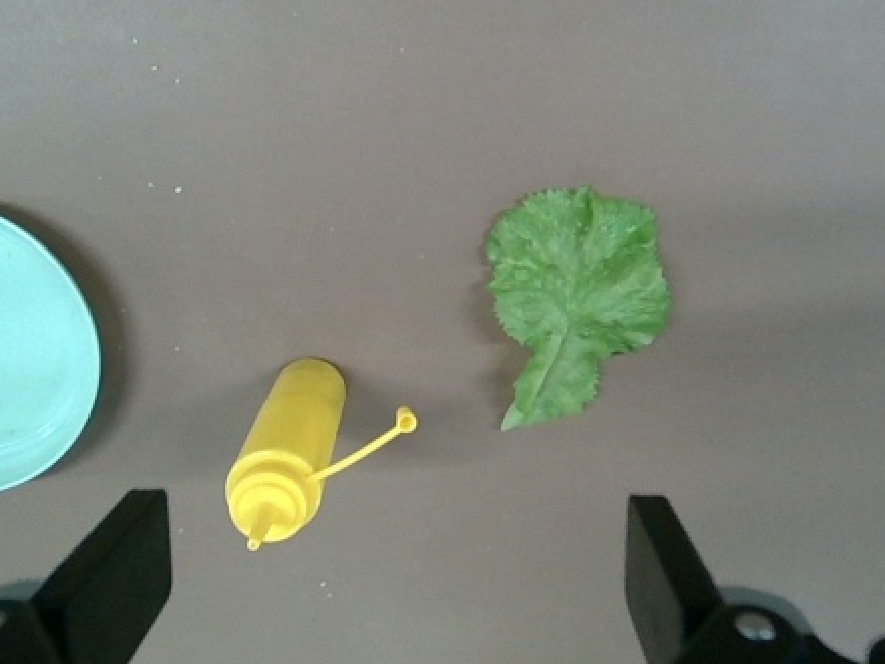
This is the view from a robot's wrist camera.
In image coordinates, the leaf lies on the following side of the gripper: right.
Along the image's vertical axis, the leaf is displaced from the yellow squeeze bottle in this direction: up.
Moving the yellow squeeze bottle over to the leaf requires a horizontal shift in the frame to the right.
